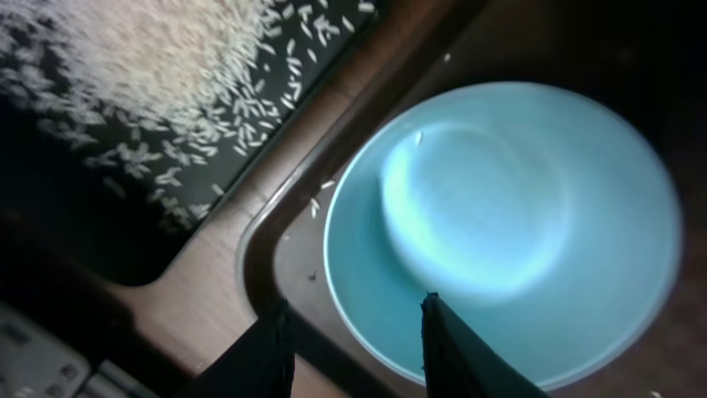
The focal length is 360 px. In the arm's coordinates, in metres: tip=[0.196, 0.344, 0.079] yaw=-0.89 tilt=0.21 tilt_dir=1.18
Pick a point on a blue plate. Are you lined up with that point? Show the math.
Blue plate: at (504, 209)
Where the gripper would land: (367, 234)
Gap right in the picture: about 0.064 m
Gap up in the picture: about 0.011 m
Picture right, in the arm's axes = (cos(yaw), sin(yaw)) = (cos(-0.89), sin(-0.89)) = (0.629, -0.777)
Picture up, in the arm's axes = (-sin(yaw), cos(yaw)) = (0.777, 0.629)
Move = gap right * picture right + gap up * picture up = 0.064 * (0.629, -0.777) + 0.011 * (0.777, 0.629) = (0.049, -0.043) m
Target = tip + move = (0.196, 0.344) + (0.049, -0.043) = (0.245, 0.301) m
Distance to move = sqrt(0.049^2 + (-0.043)^2) = 0.065 m
Lined up (within 0.02 m)? 0.065 >= 0.02, so no
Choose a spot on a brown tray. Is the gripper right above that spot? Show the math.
Brown tray: at (580, 45)
Where the gripper would land: (367, 234)
Gap right in the picture: about 0.087 m
Gap up in the picture: about 0.082 m
Picture right, in the arm's axes = (cos(yaw), sin(yaw)) = (cos(-0.89), sin(-0.89)) = (0.629, -0.777)
Picture up, in the arm's axes = (-sin(yaw), cos(yaw)) = (0.777, 0.629)
Move = gap right * picture right + gap up * picture up = 0.087 * (0.629, -0.777) + 0.082 * (0.777, 0.629) = (0.118, -0.016) m
Target = tip + move = (0.196, 0.344) + (0.118, -0.016) = (0.314, 0.328) m
Distance to move = sqrt(0.118^2 + (-0.016)^2) = 0.119 m
Lined up (within 0.02 m)? 0.119 >= 0.02, so no
